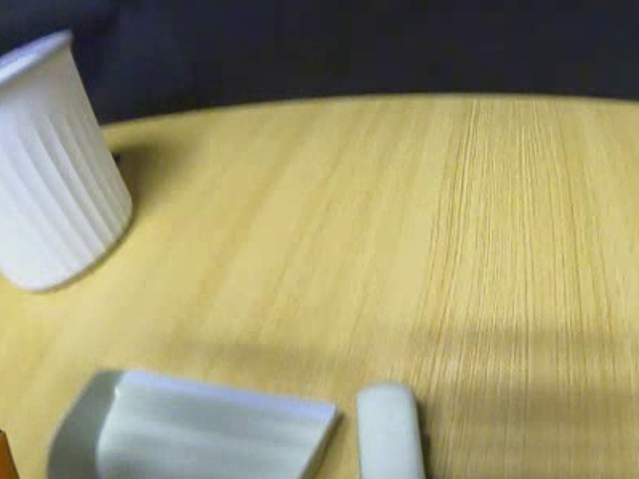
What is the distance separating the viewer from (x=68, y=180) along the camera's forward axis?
404 mm

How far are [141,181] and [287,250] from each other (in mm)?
257

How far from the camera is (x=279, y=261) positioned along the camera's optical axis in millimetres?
402

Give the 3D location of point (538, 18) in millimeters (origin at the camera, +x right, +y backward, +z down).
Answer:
(223, -480, -285)

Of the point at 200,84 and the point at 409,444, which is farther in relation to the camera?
the point at 200,84

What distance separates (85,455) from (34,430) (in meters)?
0.074

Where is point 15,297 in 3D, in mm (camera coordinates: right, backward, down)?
(-313, -452, 54)

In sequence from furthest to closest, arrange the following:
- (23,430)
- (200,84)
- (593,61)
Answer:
(200,84), (593,61), (23,430)

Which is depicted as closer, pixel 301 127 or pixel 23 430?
pixel 23 430

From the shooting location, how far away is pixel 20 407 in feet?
1.099

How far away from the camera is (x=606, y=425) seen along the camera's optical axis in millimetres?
228

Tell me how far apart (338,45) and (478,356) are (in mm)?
464

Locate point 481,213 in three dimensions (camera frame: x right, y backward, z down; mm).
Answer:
(128, -395, -25)

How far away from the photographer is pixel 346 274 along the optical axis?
374 mm

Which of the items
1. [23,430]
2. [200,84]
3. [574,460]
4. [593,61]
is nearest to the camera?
[574,460]

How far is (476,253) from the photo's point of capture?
0.359m

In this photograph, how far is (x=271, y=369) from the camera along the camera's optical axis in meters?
0.317

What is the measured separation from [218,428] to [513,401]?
173 millimetres

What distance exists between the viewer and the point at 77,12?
638 millimetres

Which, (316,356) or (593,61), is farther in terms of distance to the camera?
(593,61)

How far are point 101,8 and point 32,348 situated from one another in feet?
1.758

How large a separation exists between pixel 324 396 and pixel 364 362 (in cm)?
3.5

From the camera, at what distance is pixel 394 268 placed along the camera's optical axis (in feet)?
1.203
